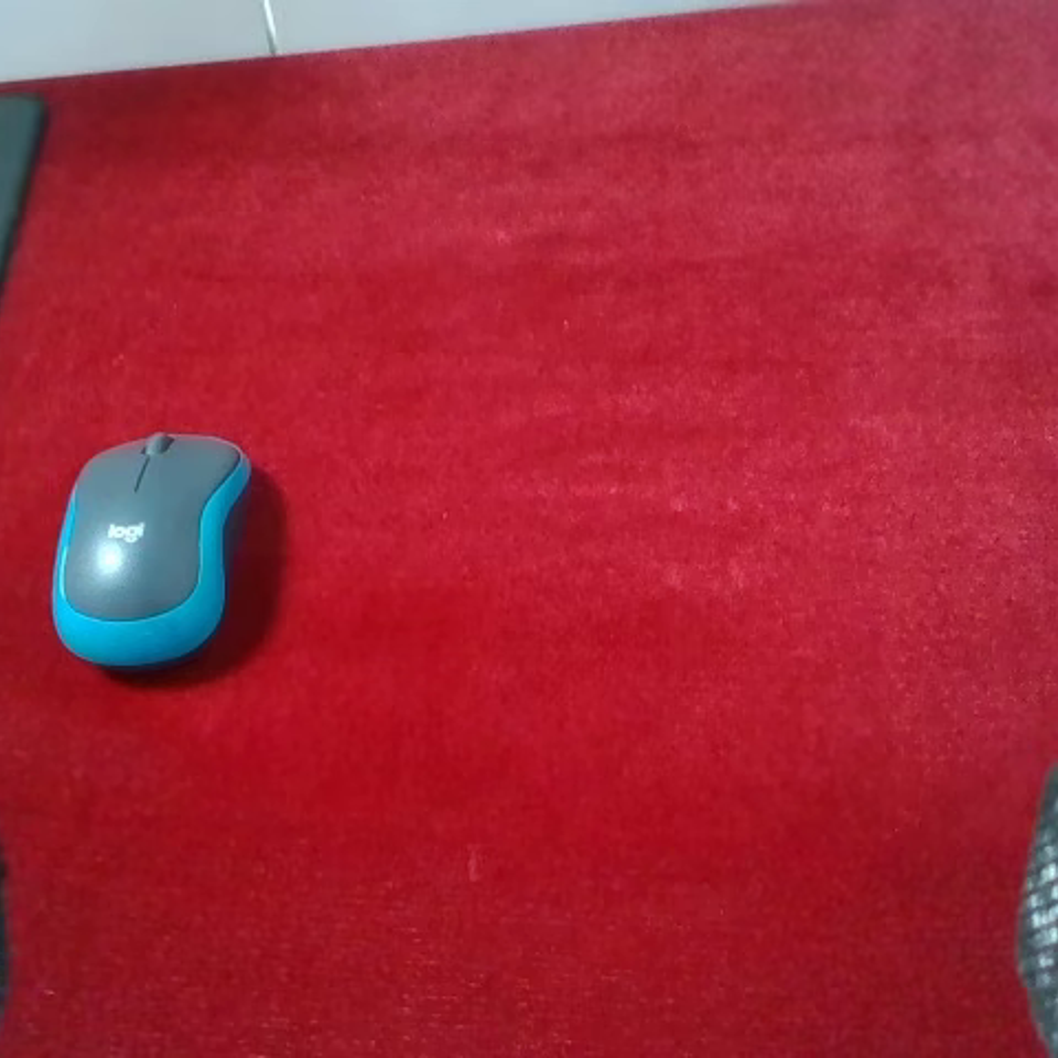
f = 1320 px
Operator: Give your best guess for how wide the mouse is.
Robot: ~0.055 m
